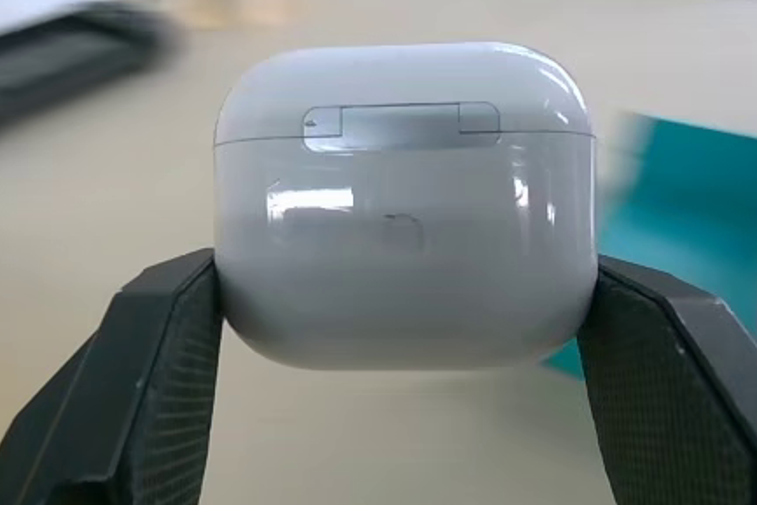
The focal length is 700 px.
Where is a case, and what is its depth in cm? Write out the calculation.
Location: (402, 201)
Edges: (215, 210), (594, 204)
Apparent size = sqrt((594 - 215)^2 + (210 - 204)^2) = 379 px
True size: about 5.1 cm
Depth = focal length * true size / apparent size = 700 * 5.1 / 379 = 9.4 cm
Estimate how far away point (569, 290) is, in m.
0.090
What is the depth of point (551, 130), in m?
0.088
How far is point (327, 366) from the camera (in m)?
0.094
